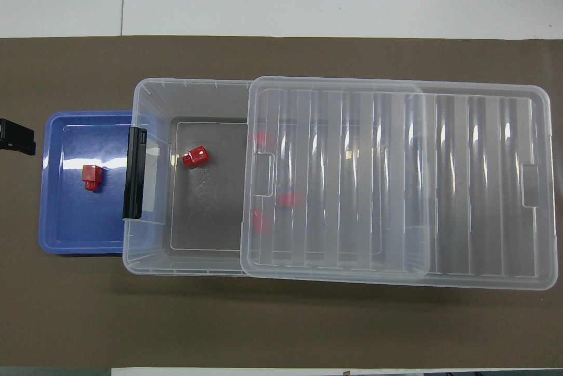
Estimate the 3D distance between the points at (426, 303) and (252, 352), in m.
0.416
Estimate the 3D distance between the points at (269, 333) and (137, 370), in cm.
31.2
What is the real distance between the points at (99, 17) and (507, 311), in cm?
121.9
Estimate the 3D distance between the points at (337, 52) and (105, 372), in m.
0.931
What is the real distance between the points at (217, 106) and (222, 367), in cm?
61.2
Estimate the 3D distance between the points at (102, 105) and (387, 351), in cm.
89.2
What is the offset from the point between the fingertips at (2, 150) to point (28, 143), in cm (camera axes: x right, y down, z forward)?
7.6, -0.4, -5.3
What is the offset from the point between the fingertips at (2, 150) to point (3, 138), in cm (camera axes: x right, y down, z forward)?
7.3, -0.5, -9.5
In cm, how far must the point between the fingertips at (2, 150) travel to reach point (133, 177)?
20.6
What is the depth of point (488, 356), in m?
0.810
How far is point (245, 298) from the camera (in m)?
0.833
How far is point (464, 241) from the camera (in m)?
0.660
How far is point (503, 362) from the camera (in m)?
0.813
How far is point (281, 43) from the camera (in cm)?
89.4
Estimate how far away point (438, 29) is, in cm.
90.4
